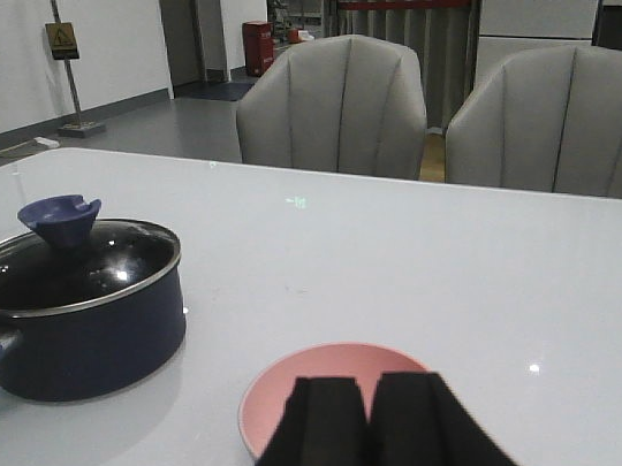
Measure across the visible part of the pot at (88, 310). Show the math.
Real size ≈ 15.5 cm
Opposite edges: (87, 204), (87, 397)
Size in the image = 397 - 204 = 193 px
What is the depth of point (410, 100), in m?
1.292
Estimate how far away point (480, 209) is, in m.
0.817
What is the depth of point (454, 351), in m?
0.513
